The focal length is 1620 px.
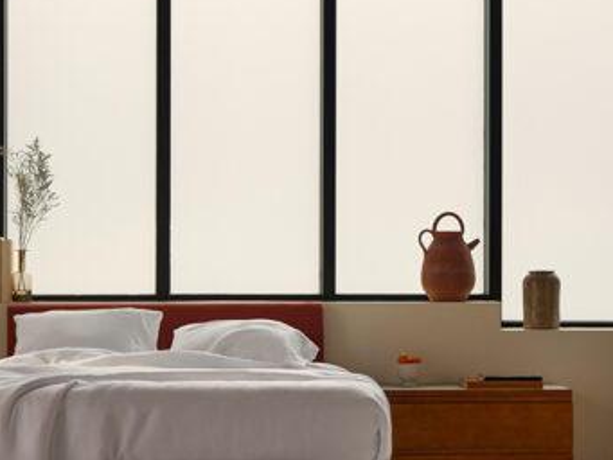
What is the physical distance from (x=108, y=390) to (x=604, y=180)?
10.7ft

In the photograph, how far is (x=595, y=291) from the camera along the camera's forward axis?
25.8 feet

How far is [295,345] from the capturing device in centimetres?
698

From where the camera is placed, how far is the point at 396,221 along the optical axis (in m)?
7.78

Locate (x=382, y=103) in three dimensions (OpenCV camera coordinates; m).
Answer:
(0.36, -0.60, 7.79)

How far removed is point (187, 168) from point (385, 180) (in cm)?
94

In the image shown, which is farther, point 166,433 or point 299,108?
point 299,108

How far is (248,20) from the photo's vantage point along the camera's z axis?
306 inches

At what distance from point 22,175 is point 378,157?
169 centimetres

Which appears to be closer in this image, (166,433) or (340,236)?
(166,433)

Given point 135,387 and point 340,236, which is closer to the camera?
point 135,387

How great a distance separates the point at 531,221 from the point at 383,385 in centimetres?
111

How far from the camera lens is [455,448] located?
705 centimetres

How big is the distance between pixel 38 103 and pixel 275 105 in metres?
1.13

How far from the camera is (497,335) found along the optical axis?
7.58 metres

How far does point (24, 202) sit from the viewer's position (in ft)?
24.3

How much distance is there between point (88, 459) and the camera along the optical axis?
544 cm

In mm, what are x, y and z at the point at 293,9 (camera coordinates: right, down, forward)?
(-62, -1055, 7800)

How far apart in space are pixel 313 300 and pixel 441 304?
23.4 inches

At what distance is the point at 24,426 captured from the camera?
5435 millimetres

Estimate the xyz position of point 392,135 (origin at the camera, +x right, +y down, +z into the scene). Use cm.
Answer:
(41, -45, 779)
